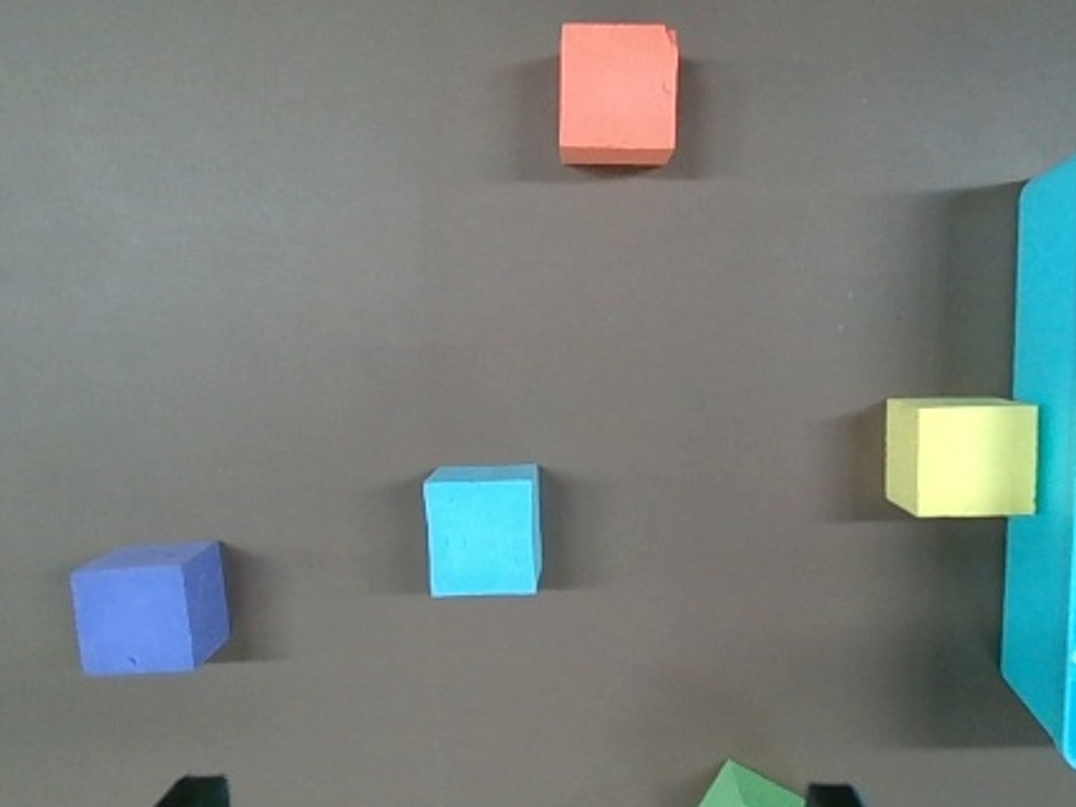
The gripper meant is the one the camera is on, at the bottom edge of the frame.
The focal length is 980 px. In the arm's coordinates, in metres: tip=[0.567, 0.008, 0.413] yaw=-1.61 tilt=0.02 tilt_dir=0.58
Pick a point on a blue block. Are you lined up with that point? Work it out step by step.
Blue block: pixel (480, 508)
Spot straight below the gripper: (573, 480)
Error right in the picture ≈ -0.049 m
Error up in the picture ≈ -0.007 m
Picture right, in the arm's axes = (cos(yaw), sin(yaw)) = (cos(-1.61), sin(-1.61)) = (-0.039, -0.999)
Picture up, in the arm's axes = (-sin(yaw), cos(yaw)) = (0.999, -0.039)
Move = error right × picture right + error up × picture up = -0.049 × (-0.039, -0.999) + (-0.007) × (0.999, -0.039) = (-0.005, 0.049) m
Target = tip + move = (0.567, 0.008) + (-0.005, 0.049) = (0.562, 0.057) m
Distance to move = √((-0.005)² + 0.049²) = 0.049 m
Lined up (within 0.02 m)? 0.049 ≥ 0.02, so no
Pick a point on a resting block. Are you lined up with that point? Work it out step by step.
Resting block: pixel (149, 603)
Spot straight below the gripper: (573, 480)
Error right in the picture ≈ -0.231 m
Error up in the picture ≈ -0.059 m
Picture right, in the arm's axes = (cos(yaw), sin(yaw)) = (cos(-1.61), sin(-1.61)) = (-0.039, -0.999)
Picture up, in the arm's axes = (-sin(yaw), cos(yaw)) = (0.999, -0.039)
Move = error right × picture right + error up × picture up = -0.231 × (-0.039, -0.999) + (-0.059) × (0.999, -0.039) = (-0.050, 0.233) m
Target = tip + move = (0.567, 0.008) + (-0.050, 0.233) = (0.517, 0.241) m
Distance to move = √((-0.050)² + 0.233²) = 0.238 m
Lined up (within 0.02 m)? 0.238 ≥ 0.02, so no
